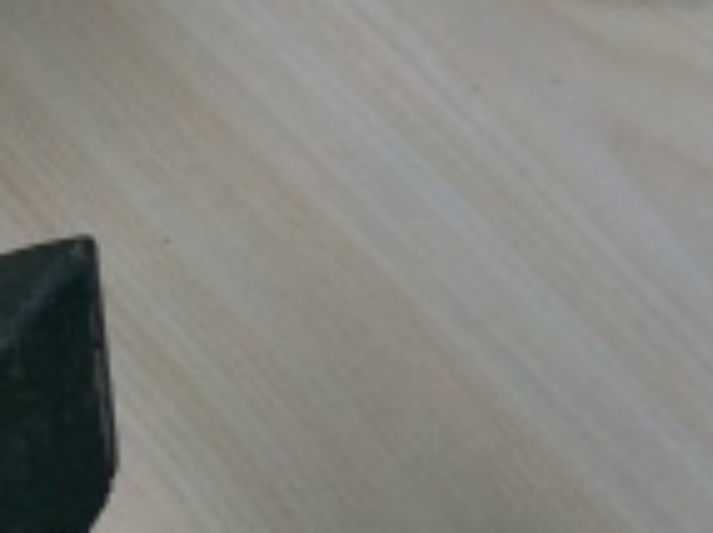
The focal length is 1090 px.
the surface at 550,525 or the surface at 206,42 in front	the surface at 550,525
the surface at 550,136 depth estimate	0.209m
the surface at 236,266 z distance from camera	0.202m
3D dist the surface at 236,266 to the surface at 311,82	0.041m
straight-line distance the surface at 590,42 to the surface at 550,136	0.024m
the surface at 590,42 depth from viewpoint	0.217m
estimated depth of the surface at 311,82	0.216m
